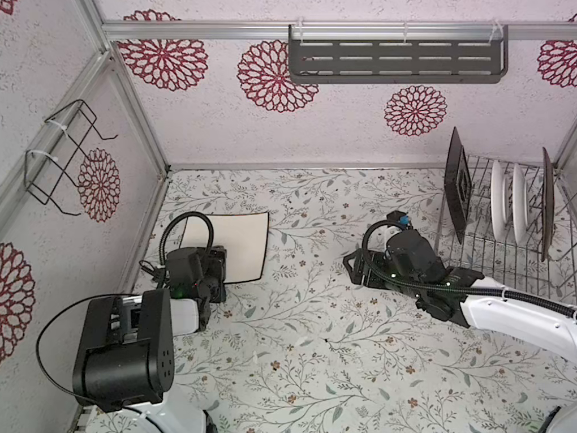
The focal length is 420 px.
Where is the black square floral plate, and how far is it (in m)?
(457, 181), 0.929 m
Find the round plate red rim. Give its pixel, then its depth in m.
(520, 187), 0.982 m
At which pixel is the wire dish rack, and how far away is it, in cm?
(529, 227), 101.3 cm
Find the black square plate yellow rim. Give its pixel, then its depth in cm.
(548, 181), 93.1 cm
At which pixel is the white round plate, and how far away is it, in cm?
(499, 185), 98.2 cm
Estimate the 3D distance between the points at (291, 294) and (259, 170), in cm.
41.6
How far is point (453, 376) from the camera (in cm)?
86.1
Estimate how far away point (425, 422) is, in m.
0.81
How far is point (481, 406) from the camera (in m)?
0.83
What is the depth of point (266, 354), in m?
0.89
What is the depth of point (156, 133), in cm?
117.8
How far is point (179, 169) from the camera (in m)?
1.25
